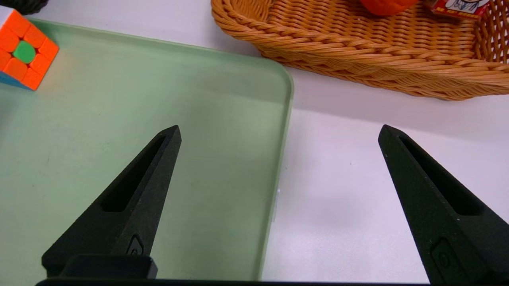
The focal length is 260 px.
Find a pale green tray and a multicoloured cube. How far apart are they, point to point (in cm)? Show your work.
Pale green tray: at (128, 85), depth ≈ 27.1 cm
Multicoloured cube: at (29, 51), depth ≈ 25.0 cm
Difference across the image ≈ 9.2 cm
Depth difference = 27.1 − 25.0 = 2.1 cm
Straight-line distance = √(difference across the image² + depth difference²) = √(9.2² + 2.1²) = 9.4 cm
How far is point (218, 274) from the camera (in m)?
0.22
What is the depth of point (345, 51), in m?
0.19
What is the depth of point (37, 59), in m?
0.26
